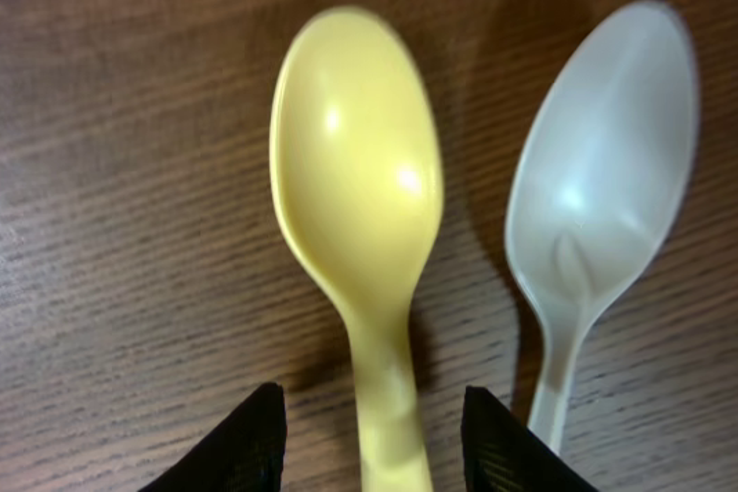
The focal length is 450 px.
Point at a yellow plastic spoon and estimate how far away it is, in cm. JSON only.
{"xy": [354, 145], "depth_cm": 8.2}
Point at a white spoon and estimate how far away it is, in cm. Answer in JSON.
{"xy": [603, 173], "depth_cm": 9.0}
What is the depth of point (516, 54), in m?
0.095
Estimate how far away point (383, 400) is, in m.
0.094
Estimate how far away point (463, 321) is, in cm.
10.6
